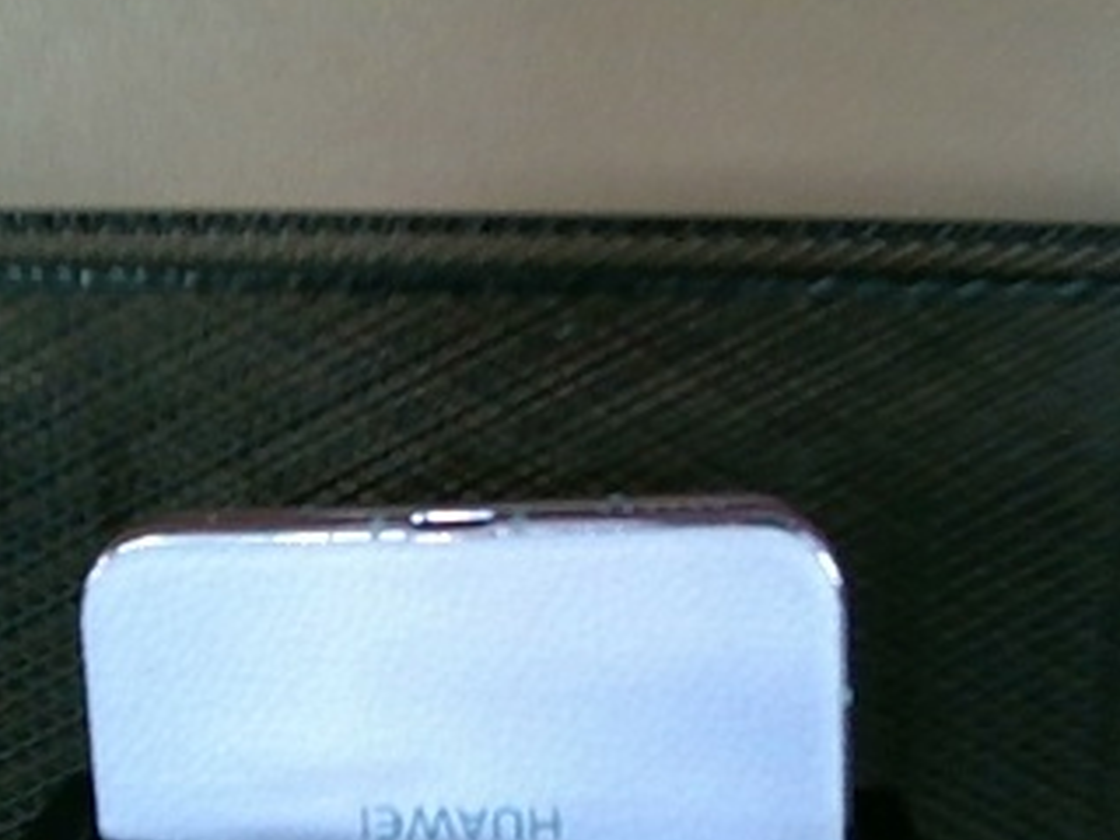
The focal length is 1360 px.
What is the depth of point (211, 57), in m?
0.22
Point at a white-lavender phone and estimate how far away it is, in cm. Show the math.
Position in the image: (474, 792)
Edges: (103, 838), (841, 838)
Span in the image = 841 - 103 = 738 px
Physical span ≈ 7.4 cm
Distance = focal length · physical span / span in the image = 1360 · 7.4 / 738 = 13.6 cm
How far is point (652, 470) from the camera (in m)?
0.23
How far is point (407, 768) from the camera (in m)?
0.14
